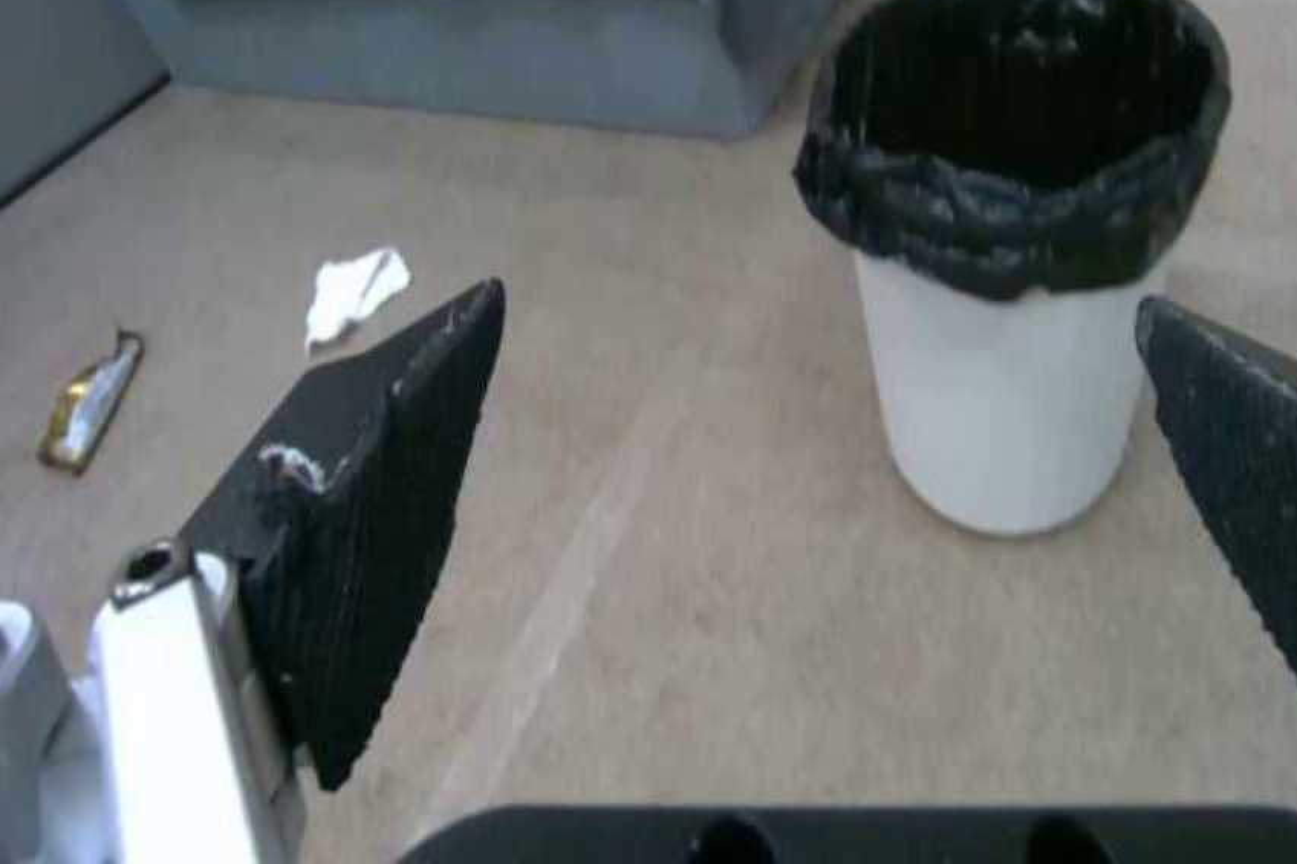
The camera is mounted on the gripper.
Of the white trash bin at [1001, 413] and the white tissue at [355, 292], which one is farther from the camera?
The white tissue.

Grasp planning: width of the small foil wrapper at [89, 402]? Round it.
7 cm.

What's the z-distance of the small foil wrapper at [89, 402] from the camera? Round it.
94 cm.

